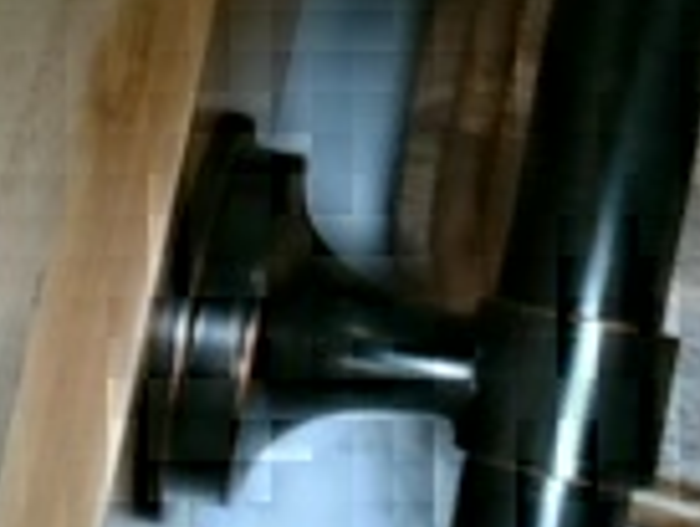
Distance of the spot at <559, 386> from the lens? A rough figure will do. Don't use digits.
Seven inches
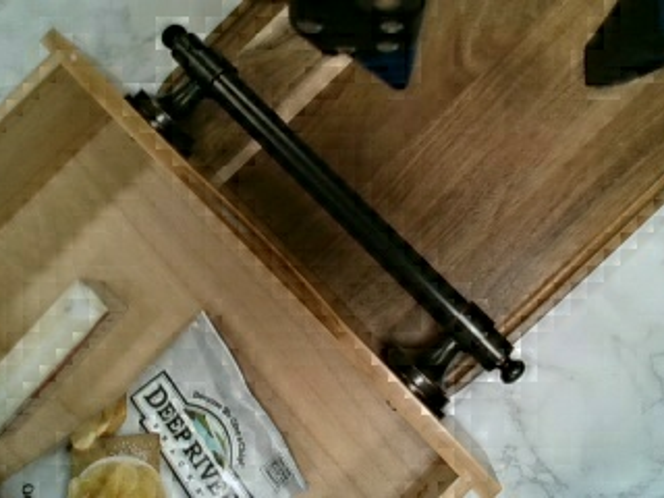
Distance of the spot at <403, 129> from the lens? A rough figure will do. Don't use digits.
Eighteen inches
